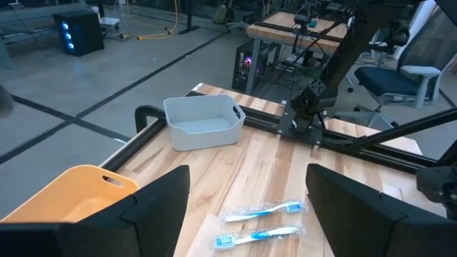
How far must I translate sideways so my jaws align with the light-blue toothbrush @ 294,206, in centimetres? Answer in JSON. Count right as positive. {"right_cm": 12.1}
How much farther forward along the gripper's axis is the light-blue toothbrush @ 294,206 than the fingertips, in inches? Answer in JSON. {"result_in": 11.6}
